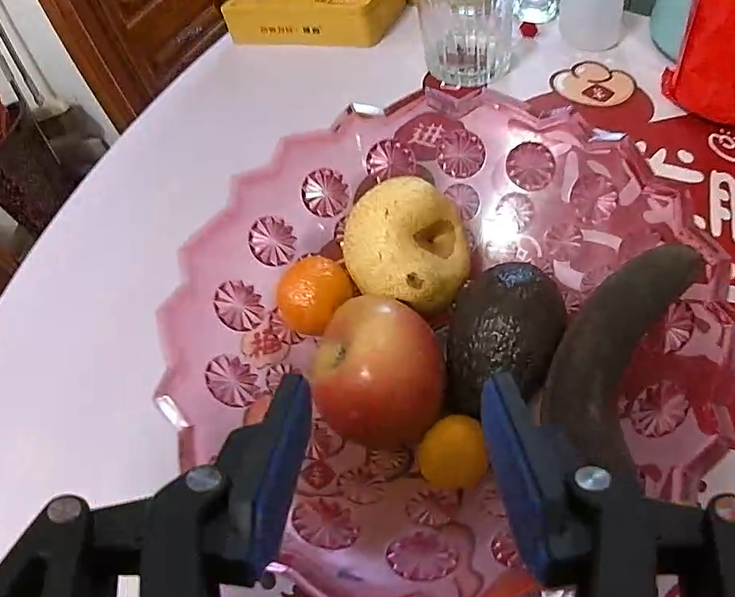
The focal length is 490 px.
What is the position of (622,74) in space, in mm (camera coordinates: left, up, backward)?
(-225, 196, -353)

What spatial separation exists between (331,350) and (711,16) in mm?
347

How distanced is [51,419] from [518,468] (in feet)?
1.094

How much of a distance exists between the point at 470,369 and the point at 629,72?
1.080 ft

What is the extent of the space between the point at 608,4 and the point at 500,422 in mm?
412

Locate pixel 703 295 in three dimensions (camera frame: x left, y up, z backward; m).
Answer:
(-0.156, -0.002, -0.186)

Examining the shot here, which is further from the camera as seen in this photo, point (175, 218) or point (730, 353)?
point (175, 218)

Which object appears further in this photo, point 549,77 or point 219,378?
point 549,77

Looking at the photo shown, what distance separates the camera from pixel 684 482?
0.477ft

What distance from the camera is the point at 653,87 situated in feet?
1.111

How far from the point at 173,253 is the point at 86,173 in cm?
121.2

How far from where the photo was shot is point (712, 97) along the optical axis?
0.288m

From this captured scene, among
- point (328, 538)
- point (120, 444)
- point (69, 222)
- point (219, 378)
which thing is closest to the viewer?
point (328, 538)

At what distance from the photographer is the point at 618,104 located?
33.5 cm

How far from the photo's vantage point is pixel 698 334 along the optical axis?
183 mm

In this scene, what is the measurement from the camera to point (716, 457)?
0.478ft

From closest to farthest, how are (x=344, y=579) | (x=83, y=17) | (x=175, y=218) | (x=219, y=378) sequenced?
(x=344, y=579) < (x=219, y=378) < (x=175, y=218) < (x=83, y=17)

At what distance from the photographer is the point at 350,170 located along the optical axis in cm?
28.2

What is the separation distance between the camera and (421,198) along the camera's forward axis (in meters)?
0.232

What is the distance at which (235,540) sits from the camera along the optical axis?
2.72 inches

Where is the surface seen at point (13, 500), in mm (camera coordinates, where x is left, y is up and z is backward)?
(260, -153, -263)

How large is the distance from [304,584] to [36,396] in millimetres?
272

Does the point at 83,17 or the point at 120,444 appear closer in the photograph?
the point at 120,444
